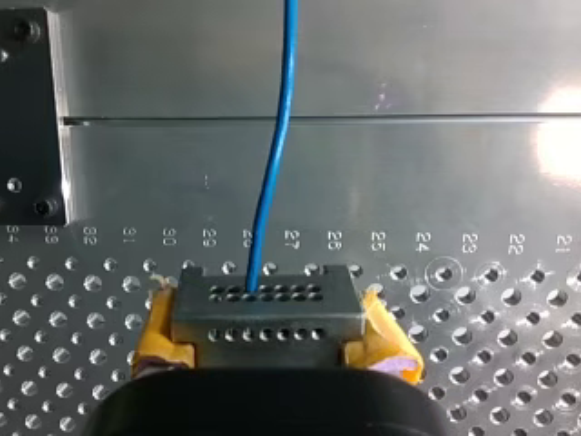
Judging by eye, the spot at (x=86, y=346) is 10.9 inches from the camera.
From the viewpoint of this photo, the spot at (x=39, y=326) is 10.9 inches away.
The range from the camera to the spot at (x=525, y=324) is 10.2 inches.
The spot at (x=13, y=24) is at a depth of 9.6 inches.
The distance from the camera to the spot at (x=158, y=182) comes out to 10.2 inches.
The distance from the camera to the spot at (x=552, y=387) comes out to 10.4 inches.
